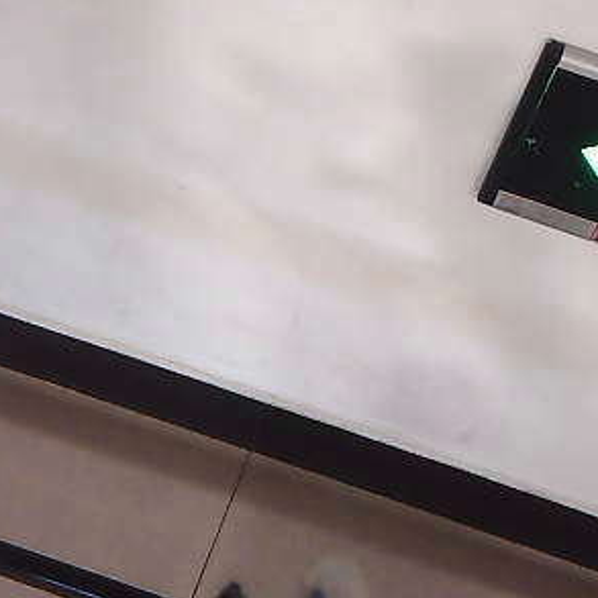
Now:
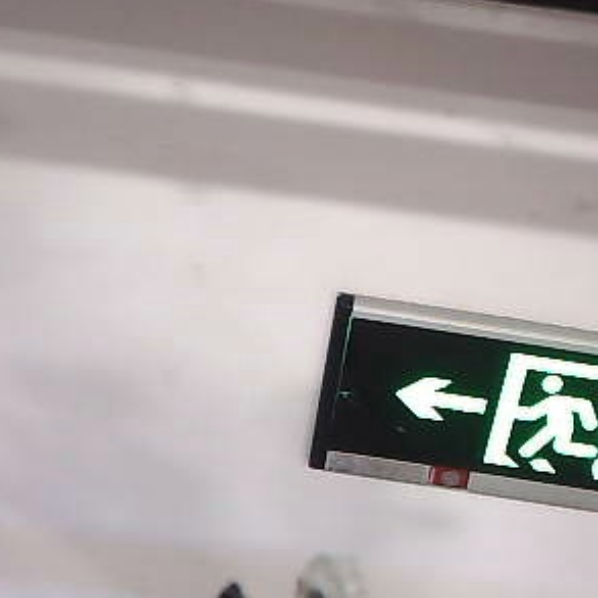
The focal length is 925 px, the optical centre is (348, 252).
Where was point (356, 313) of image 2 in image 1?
[562, 63]
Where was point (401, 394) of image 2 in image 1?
[586, 152]
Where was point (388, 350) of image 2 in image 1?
[586, 106]
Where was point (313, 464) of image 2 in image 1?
[481, 198]
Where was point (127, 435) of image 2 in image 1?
[310, 136]
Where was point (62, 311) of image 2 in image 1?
[267, 6]
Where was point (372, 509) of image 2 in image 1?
[529, 248]
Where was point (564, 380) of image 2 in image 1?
out of view
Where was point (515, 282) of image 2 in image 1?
out of view
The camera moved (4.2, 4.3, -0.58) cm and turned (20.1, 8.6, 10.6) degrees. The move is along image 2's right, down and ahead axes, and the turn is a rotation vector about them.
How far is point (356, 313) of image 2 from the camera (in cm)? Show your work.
Same point in image 1: (562, 63)
Lens distortion: small
Without the rotation = (562, 63) rotated by (-20.1, -8.6, -10.6) degrees = (410, 368)
Shift in y = 368 - 313 = 55 px
Pixels from centre = 368 - 252 = 116 px
Depth = (focal length * move down - pixels from centre * move ahead) / shift = (925 * 4.3 - 116 * (-0.58)) / 55 = (3977.5 - (-67.28)) / 55 = 4044.78 / 55 = 73.5 cm
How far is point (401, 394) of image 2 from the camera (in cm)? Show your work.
Same point in image 1: (586, 152)
Lens distortion: small
Without the rotation = (586, 152) rotated by (-20.1, -8.6, -10.6) degrees = (453, 449)
Shift in y = 449 - 394 = 55 px
Pixels from centre = 449 - 252 = 197 px
Depth = (focal length * move down - pixels from centre * move ahead) / shift = (925 * 4.3 - 197 * (-0.58)) / 55 = (3977.5 - (-114.26)) / 55 = 4091.76 / 55 = 74.4 cm
